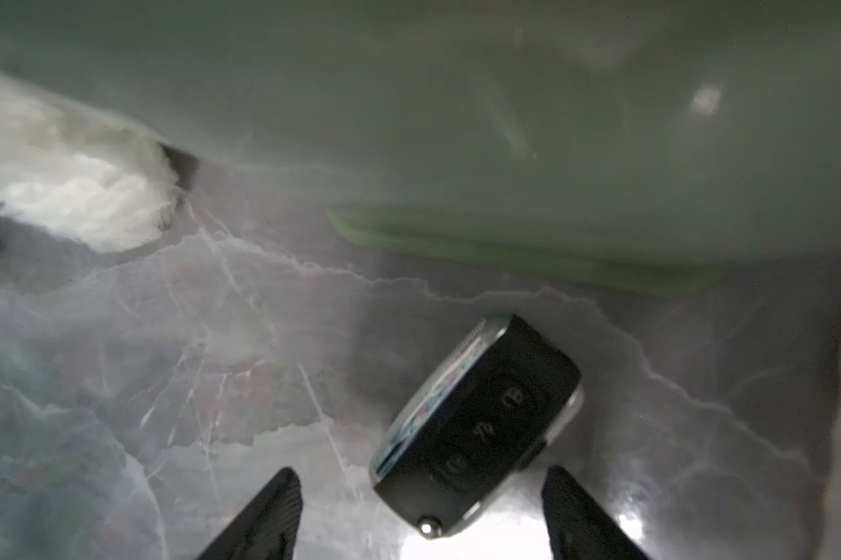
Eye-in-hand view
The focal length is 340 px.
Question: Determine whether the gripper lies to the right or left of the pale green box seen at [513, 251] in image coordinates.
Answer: left

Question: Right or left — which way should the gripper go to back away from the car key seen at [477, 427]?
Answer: left

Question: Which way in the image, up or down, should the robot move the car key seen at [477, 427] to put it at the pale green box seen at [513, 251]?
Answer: up

